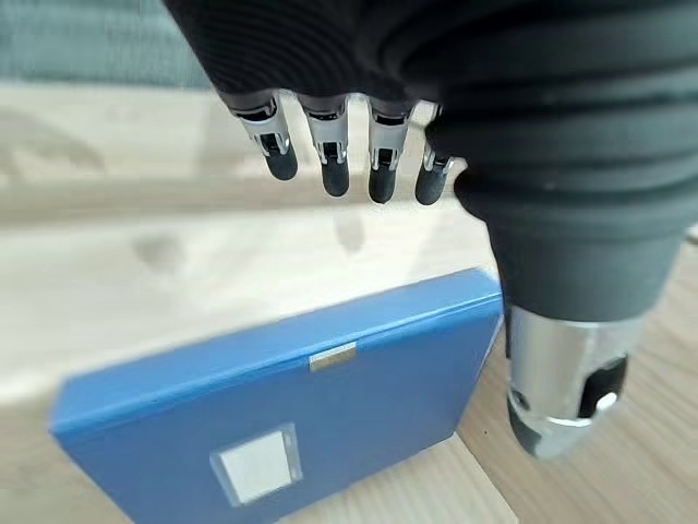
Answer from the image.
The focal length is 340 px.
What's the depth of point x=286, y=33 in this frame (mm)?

The depth is 69 mm.

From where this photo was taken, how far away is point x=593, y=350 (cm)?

Looks like 6.3 cm.

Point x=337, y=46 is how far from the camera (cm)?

Its depth is about 7.0 cm.

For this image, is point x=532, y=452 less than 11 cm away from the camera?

Yep

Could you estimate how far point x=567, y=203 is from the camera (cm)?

About 5.2 cm from the camera.

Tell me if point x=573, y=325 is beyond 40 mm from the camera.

Yep

